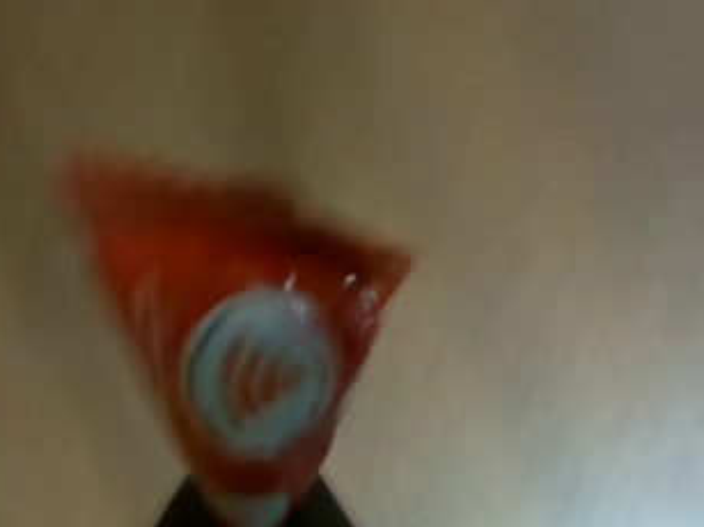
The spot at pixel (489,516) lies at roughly 24.1 cm from the camera.
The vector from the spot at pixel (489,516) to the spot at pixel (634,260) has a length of 9.1 cm.
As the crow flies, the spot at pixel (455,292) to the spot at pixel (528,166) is 4.2 cm.
